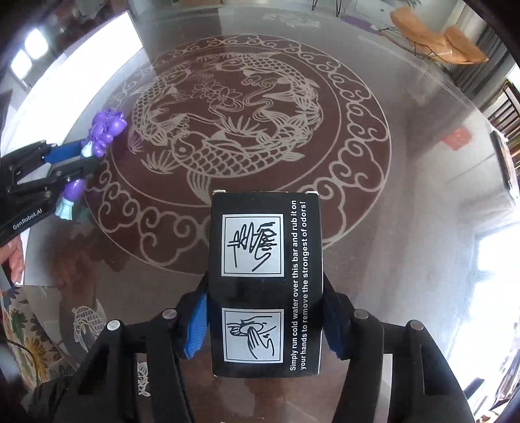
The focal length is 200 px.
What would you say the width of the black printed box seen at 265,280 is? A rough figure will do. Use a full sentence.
A gripper closing on the black printed box seen at 265,280 needs an opening of about 6 cm.

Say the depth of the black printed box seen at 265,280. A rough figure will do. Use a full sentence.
The black printed box seen at 265,280 is at a depth of 10 cm.

